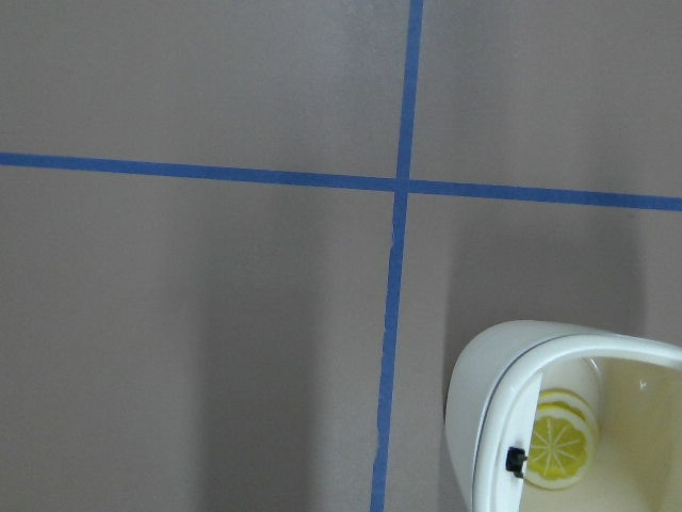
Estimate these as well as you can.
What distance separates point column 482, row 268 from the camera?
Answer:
about 36.9cm
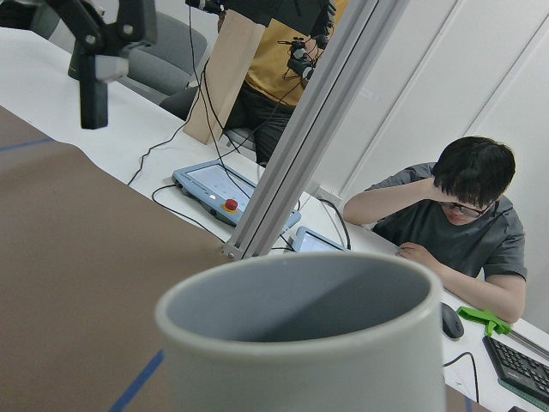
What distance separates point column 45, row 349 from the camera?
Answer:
about 37.5cm
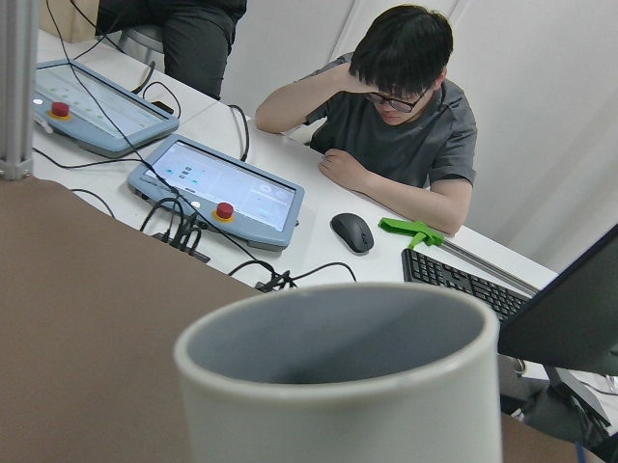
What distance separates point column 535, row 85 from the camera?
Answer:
about 209.6cm
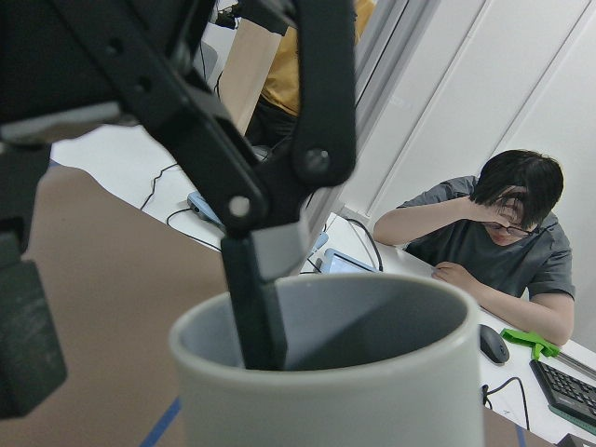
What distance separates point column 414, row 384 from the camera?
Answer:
about 9.3cm
